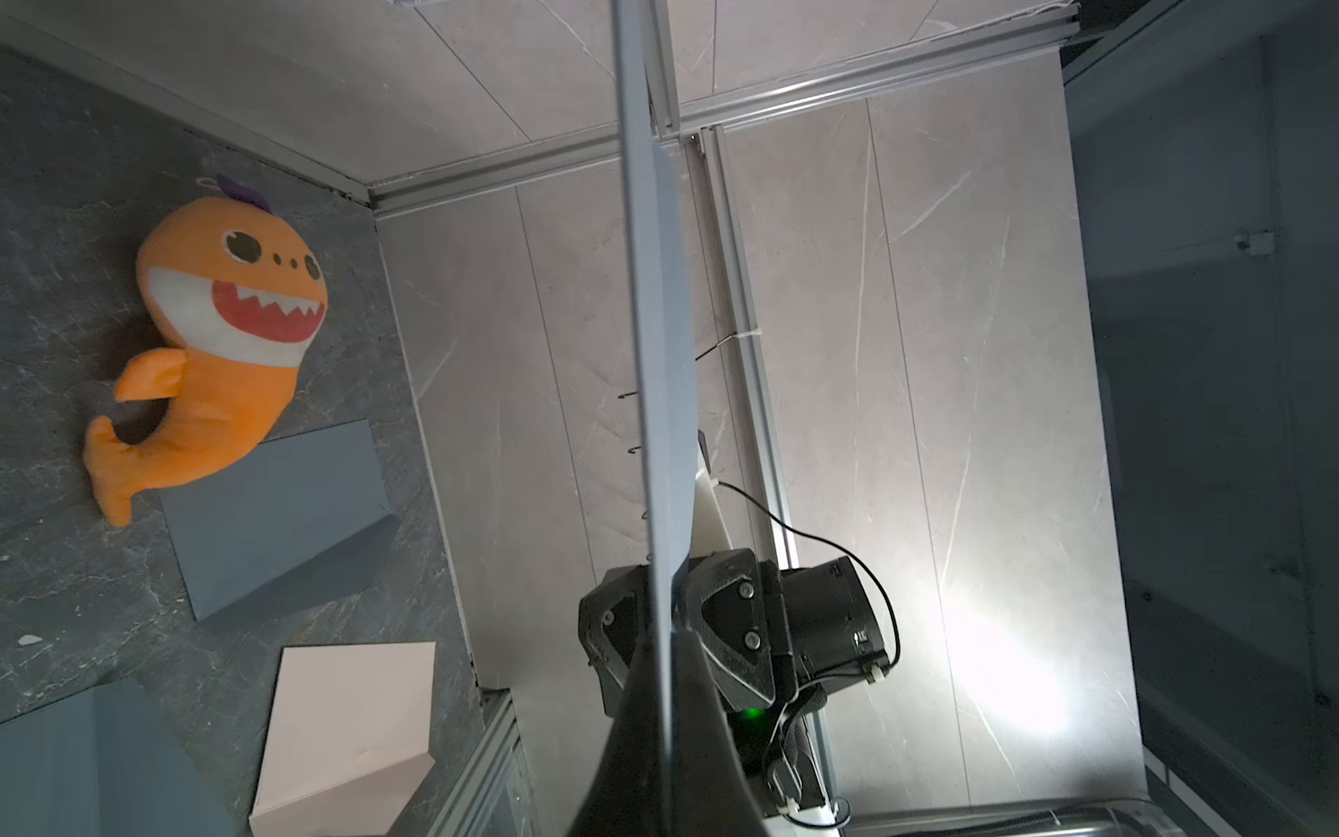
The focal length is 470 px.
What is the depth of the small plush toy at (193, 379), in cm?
32.9
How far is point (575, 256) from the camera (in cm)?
69.5
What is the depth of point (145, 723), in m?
0.31
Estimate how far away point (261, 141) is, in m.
0.49
